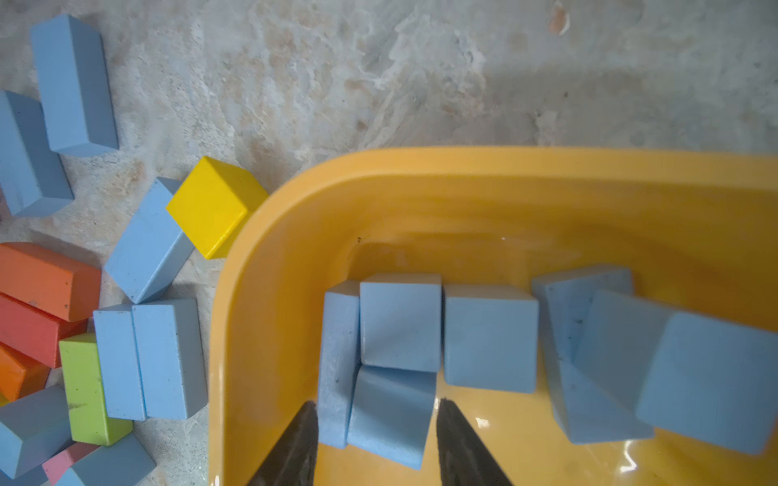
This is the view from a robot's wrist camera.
the blue brick at (152,250) separation from fingertips: 140 mm
fingertips nearer the blue block at (66,43) or the glossy yellow tray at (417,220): the glossy yellow tray
wrist-cam vertical offset from the gripper axis to the green brick at (95,429): down: 74 mm
sideways alignment to the green brick at (95,429): left: 173 mm
